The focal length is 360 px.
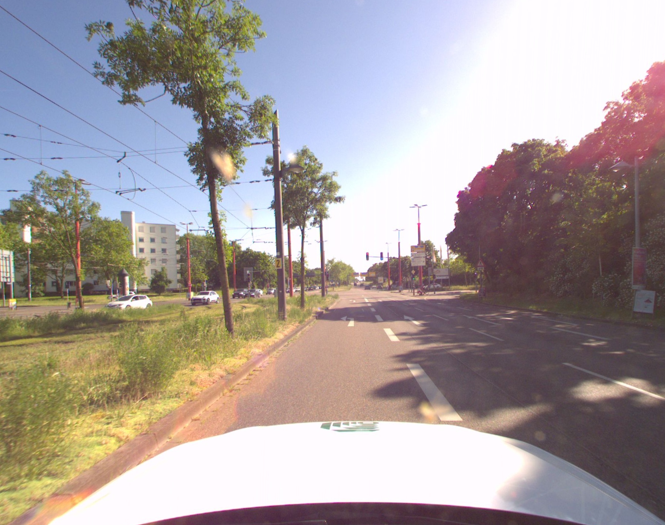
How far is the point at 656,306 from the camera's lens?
565 inches

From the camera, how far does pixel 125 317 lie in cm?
1750

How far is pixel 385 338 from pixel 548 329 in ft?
20.4

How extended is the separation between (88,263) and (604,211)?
77420mm

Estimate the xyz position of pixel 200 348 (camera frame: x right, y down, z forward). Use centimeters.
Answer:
(-269, 175, 731)

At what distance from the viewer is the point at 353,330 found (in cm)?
1231

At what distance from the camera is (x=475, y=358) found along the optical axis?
729cm

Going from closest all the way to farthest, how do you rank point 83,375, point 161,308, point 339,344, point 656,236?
1. point 83,375
2. point 339,344
3. point 656,236
4. point 161,308

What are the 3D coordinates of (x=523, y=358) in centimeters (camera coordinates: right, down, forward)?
(402, 200, 720)

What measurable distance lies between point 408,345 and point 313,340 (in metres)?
2.76

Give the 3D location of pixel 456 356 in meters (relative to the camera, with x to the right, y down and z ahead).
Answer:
(2.69, 2.02, 7.49)

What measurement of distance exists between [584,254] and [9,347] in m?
28.2

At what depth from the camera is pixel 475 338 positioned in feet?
33.3

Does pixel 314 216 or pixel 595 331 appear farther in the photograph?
pixel 314 216

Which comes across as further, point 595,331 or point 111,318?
point 111,318

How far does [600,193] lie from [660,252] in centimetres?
587

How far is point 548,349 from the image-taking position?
8.06 m

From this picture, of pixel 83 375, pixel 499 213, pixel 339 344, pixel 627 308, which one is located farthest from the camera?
pixel 499 213

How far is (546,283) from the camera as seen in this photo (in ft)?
85.4

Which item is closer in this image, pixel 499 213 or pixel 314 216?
pixel 314 216

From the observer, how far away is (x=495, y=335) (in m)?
10.6

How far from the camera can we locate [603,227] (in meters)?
22.8

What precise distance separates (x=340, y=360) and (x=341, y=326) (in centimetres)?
647
